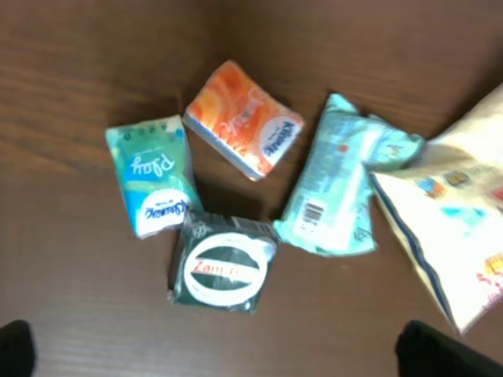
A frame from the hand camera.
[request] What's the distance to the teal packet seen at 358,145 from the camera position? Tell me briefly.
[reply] It's roughly 27 cm from the lens.
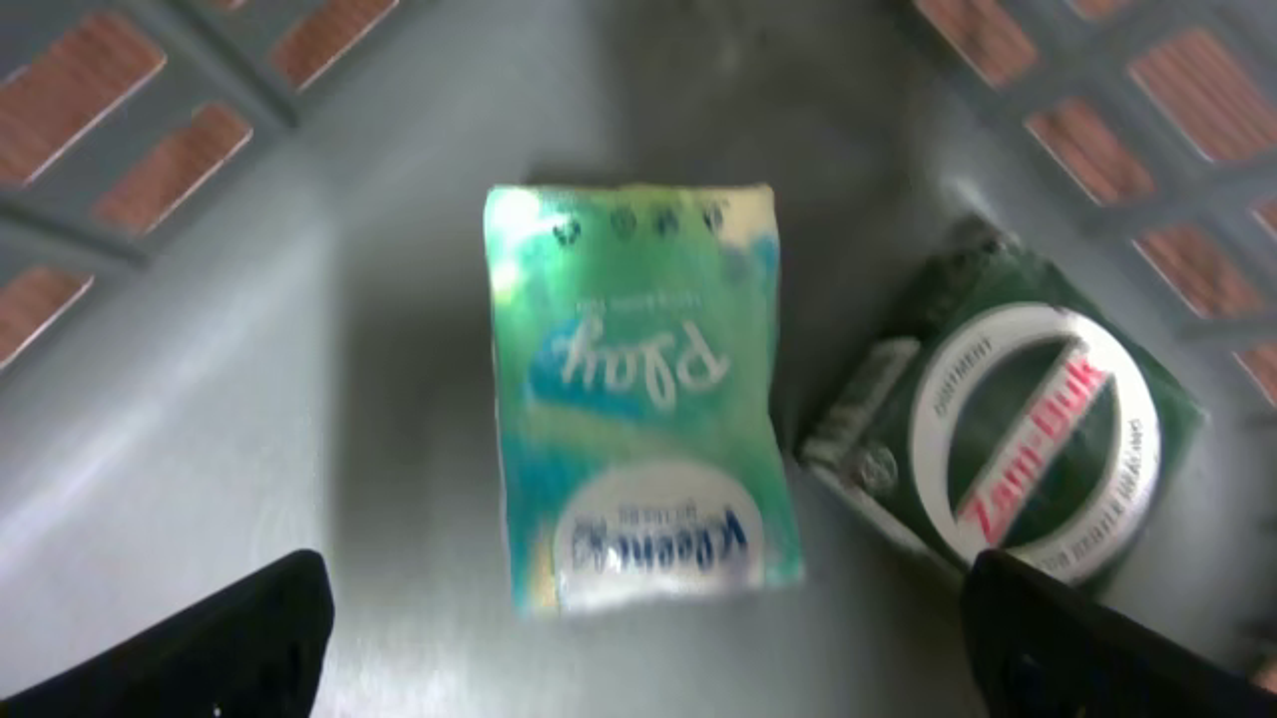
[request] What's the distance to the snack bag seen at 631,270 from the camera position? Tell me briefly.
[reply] It's roughly 11 cm from the lens.
